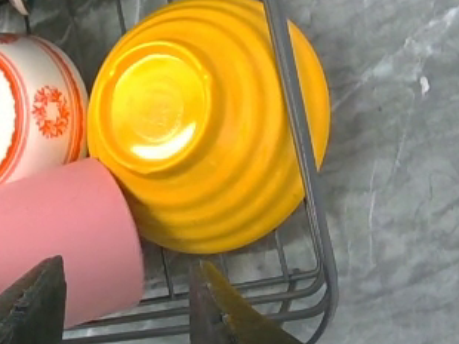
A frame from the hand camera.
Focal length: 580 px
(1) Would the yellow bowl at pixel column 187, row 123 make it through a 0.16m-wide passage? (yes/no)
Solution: yes
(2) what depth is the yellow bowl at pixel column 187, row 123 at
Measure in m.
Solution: approx. 0.239m
